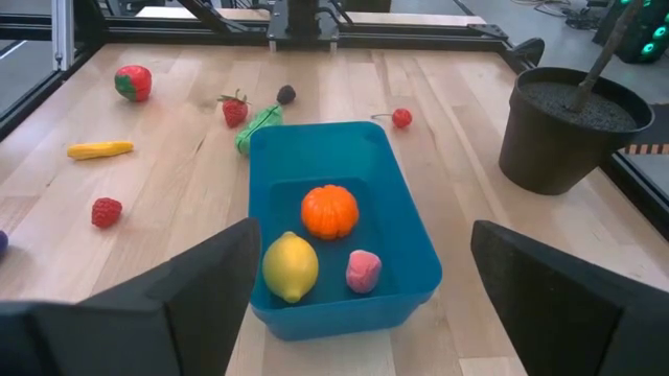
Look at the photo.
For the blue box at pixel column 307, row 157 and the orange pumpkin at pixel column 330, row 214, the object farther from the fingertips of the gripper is the blue box.
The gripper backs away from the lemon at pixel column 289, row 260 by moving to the right.
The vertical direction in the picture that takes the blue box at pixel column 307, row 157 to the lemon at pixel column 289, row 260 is down.
